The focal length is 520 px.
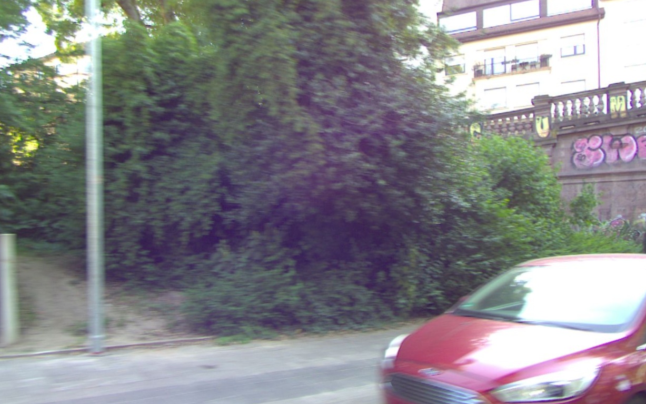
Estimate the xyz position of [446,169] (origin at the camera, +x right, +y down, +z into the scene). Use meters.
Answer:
(1.96, -0.49, 8.70)

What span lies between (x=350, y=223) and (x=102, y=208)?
5303 millimetres

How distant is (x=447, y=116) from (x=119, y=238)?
18.9 feet

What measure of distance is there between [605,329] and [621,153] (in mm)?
21196

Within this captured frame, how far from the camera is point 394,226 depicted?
36.1 ft

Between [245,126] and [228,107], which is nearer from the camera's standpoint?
[228,107]

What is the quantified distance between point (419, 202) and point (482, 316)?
5.14 m

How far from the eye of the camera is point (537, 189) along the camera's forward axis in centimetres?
1379

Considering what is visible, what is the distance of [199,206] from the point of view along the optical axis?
29.4 feet

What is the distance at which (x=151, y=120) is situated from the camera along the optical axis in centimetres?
944

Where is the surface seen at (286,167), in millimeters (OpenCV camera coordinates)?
(-559, -498, 7815)

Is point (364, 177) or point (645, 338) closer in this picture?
point (645, 338)

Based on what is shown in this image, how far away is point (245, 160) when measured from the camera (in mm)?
10024

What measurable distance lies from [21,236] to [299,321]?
6.95 metres

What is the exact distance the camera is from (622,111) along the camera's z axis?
22.1 m

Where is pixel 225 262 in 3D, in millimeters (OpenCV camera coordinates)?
(-1679, 990, 8688)

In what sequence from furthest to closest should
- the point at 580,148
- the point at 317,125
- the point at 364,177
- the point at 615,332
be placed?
the point at 580,148, the point at 364,177, the point at 317,125, the point at 615,332

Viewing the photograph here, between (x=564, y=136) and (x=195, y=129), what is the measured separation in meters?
17.8

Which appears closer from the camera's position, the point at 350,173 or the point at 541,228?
the point at 350,173

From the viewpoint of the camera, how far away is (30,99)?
11925 mm

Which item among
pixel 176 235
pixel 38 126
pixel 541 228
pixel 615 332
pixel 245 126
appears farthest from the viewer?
pixel 541 228

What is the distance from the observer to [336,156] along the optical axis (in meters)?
7.82

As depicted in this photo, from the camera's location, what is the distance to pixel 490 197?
12.6 m
